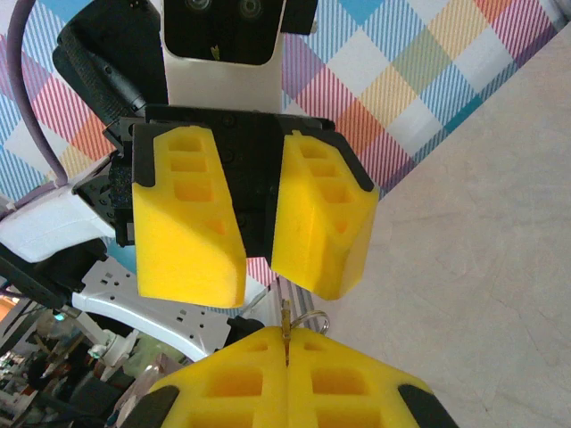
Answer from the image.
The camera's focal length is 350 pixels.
- i need the depth for the surface at (146, 201)
Roughly is fine. Tell me briefly.
- Somewhere near 0.09 m.
- The key at (285, 319) or the surface at (560, 225): which one is nearer the camera? Tell me briefly.
- It looks like the key at (285, 319) is nearer.
- How far apart are the surface at (79, 269) and the key at (285, 319) in real space, point to point? Roughly is fine. Tell me briefly.
- 0.41 m or so.
- What's the range from the camera to the surface at (500, 390)? Roughly is fine. Tell me briefly.
- About 0.32 m.
- How far is the surface at (79, 269) from me, looking through this camera? Roughly is fine. Tell me briefly.
- Roughly 0.42 m from the viewpoint.
- Estimate how far from the lens the surface at (365, 136) is. Roughly is fine. Tell me briefly.
- Close to 0.71 m.
